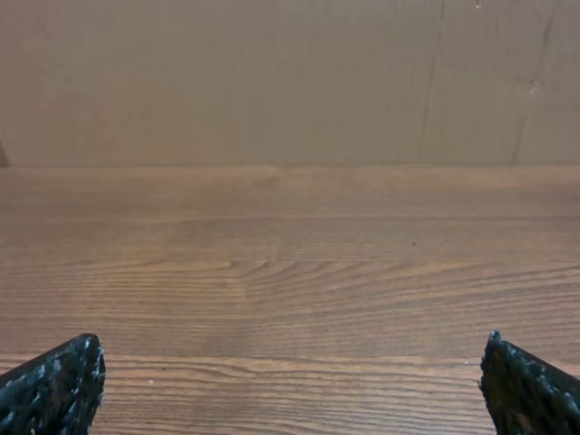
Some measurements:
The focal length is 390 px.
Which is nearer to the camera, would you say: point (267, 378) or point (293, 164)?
Point (267, 378)

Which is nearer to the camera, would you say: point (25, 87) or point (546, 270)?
Point (546, 270)

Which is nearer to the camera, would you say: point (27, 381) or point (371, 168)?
Point (27, 381)

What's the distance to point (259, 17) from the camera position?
52.0 cm

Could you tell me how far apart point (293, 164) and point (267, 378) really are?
39.2 cm

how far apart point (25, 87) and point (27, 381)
65.7 cm

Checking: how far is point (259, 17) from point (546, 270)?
45.4 cm

